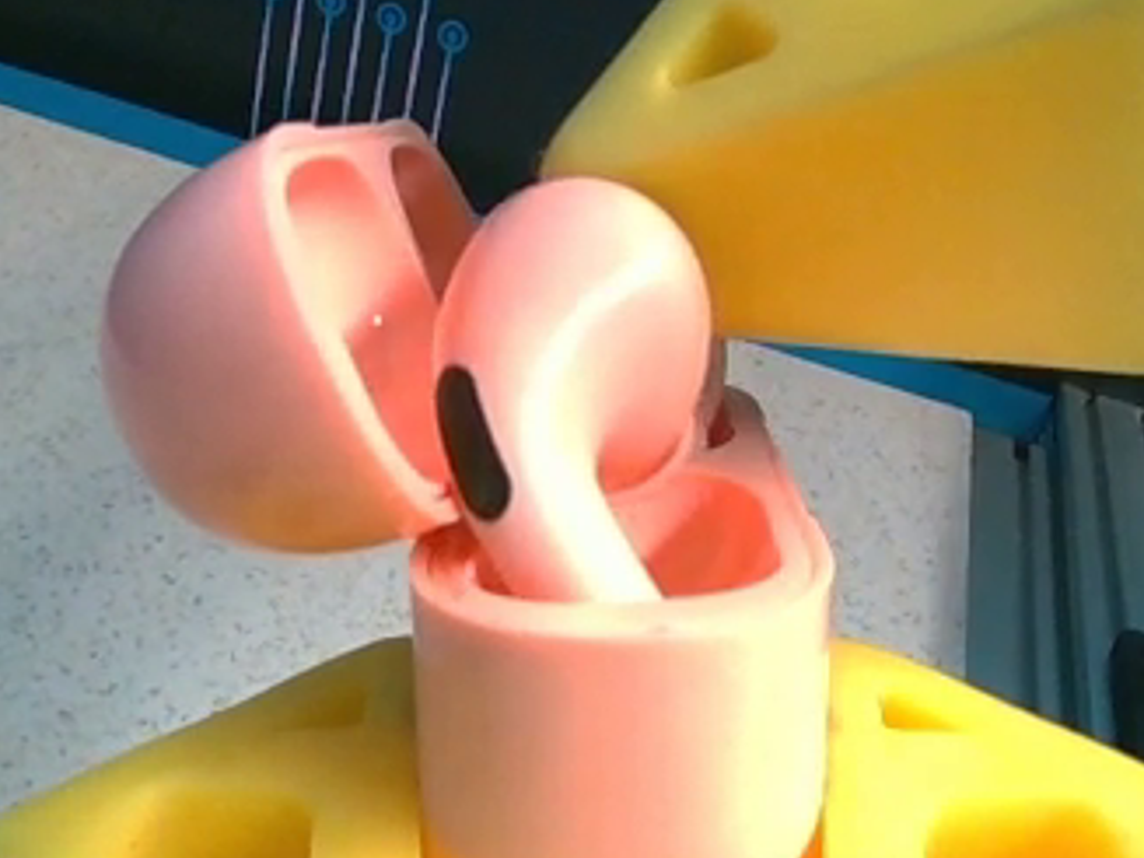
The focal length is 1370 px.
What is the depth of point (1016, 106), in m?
0.07
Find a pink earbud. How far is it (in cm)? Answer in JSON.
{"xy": [572, 327], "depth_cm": 6.6}
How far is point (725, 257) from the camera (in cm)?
8.0
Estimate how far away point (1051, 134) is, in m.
0.07
